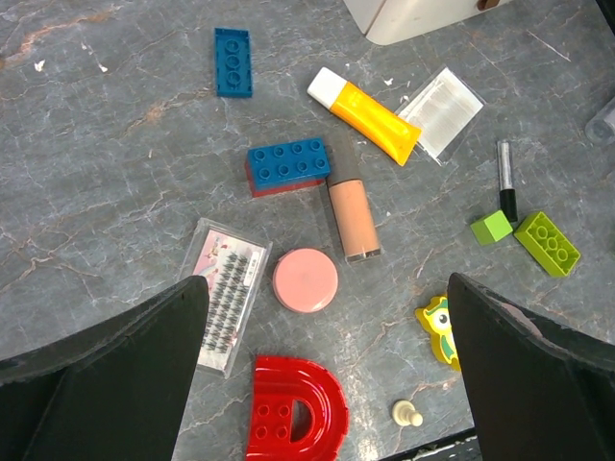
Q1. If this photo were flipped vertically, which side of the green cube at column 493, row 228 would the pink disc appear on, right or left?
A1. left

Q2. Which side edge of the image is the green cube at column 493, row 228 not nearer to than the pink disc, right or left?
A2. left

